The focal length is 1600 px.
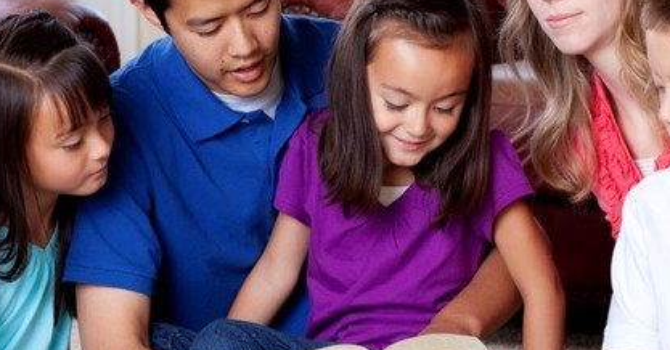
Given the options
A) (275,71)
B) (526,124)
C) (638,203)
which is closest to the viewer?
(638,203)

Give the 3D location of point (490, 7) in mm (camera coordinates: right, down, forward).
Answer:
(338, -365, 3456)

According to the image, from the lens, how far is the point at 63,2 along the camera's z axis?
2682 mm

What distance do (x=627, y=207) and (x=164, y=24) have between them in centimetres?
62

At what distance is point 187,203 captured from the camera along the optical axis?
1964mm

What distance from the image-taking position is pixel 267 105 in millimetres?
1985

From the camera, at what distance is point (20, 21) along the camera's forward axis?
191cm

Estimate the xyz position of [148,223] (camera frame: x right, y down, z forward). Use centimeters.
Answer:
(-22, 6, 190)

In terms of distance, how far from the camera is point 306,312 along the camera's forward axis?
1.97m

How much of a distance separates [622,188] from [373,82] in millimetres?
400

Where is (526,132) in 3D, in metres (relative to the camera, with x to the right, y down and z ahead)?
(0.32, -0.07, 2.66)

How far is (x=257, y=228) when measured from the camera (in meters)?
1.98

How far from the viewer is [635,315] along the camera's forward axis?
168 centimetres

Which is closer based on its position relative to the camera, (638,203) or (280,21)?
(638,203)

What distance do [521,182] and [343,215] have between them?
0.21 m

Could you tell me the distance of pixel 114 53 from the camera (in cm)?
274

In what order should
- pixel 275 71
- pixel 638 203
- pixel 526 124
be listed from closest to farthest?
pixel 638 203 < pixel 275 71 < pixel 526 124

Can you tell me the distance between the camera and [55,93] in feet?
5.96

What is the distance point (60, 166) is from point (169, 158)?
0.17 m

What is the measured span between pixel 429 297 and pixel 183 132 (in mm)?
365

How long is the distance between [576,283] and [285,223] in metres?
1.08

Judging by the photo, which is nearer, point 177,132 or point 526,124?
point 177,132
